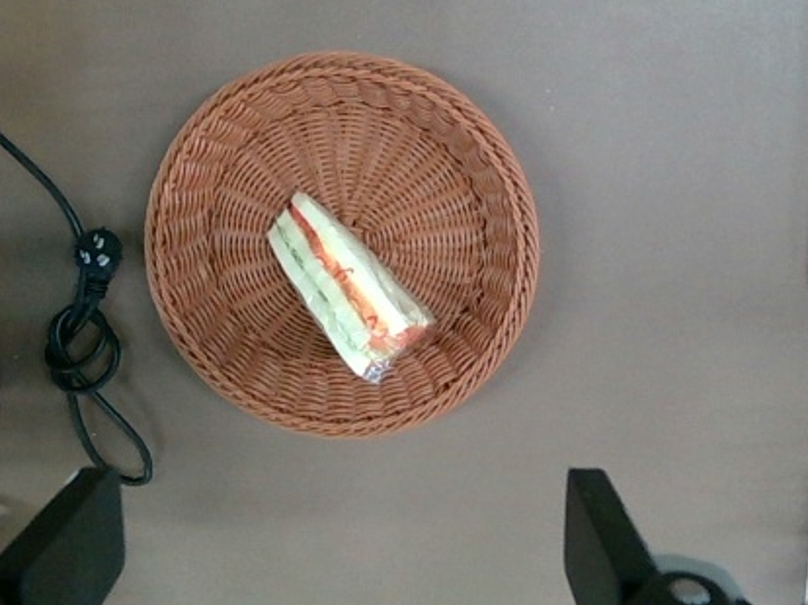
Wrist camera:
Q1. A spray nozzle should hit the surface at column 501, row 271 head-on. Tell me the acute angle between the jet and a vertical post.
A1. roughly 60°

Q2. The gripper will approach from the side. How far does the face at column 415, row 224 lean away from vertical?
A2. roughly 88°

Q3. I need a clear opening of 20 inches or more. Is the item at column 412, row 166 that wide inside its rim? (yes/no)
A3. no

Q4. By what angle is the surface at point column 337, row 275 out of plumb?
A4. roughly 49°

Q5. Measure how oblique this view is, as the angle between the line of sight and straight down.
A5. roughly 17°

